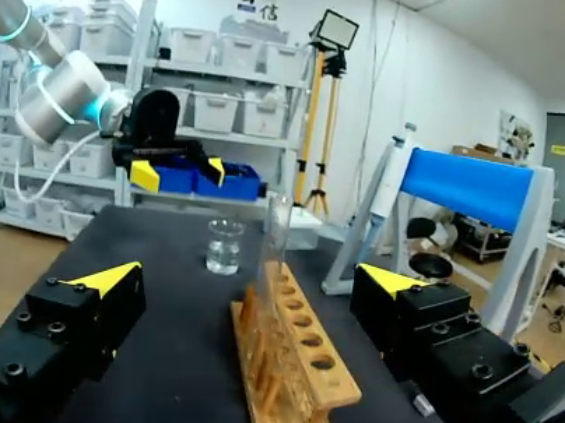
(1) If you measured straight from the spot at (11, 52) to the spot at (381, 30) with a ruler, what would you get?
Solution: About 3.32 m, straight-line.
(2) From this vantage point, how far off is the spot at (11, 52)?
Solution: Somewhere near 1.20 m.
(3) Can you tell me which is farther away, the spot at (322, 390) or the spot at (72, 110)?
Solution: That's the spot at (72, 110).
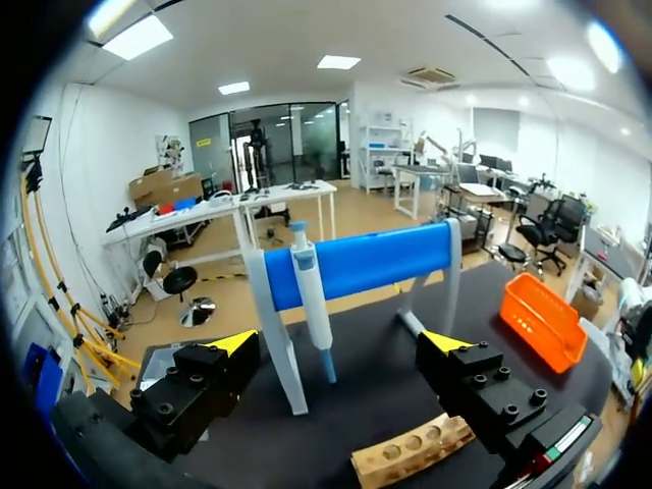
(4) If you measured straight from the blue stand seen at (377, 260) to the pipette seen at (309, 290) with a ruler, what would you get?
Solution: About 0.10 m, straight-line.
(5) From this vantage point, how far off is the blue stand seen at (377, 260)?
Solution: Somewhere near 0.27 m.
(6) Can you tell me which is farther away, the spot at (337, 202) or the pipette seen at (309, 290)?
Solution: That's the spot at (337, 202).
